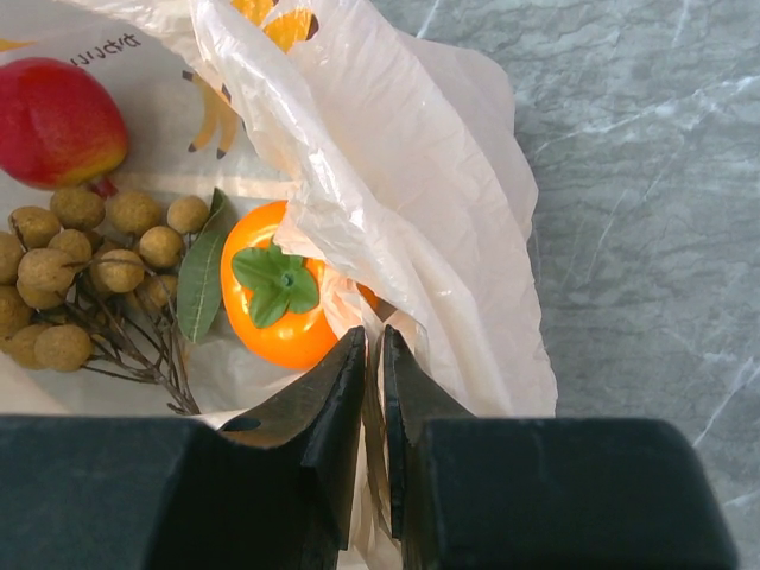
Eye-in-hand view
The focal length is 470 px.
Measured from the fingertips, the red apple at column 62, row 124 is 23.6 centimeters away.
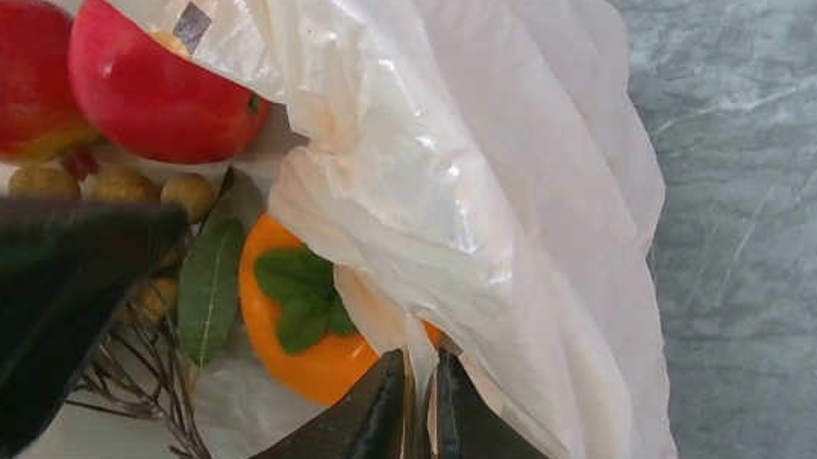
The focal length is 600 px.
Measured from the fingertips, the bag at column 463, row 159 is 5.5 centimeters away.
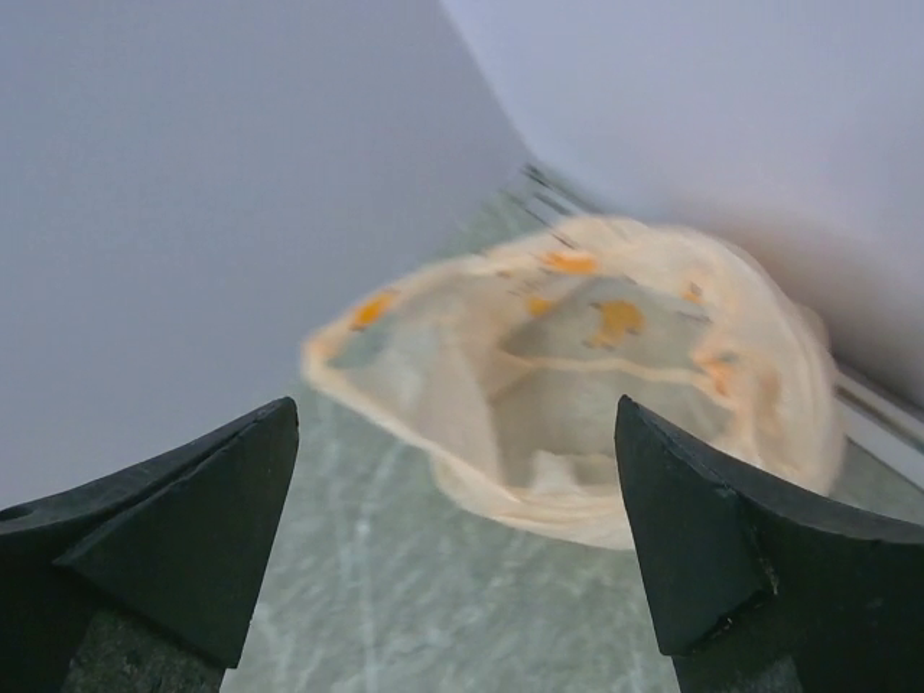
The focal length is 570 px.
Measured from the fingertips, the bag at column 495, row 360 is 41.4 centimeters away.
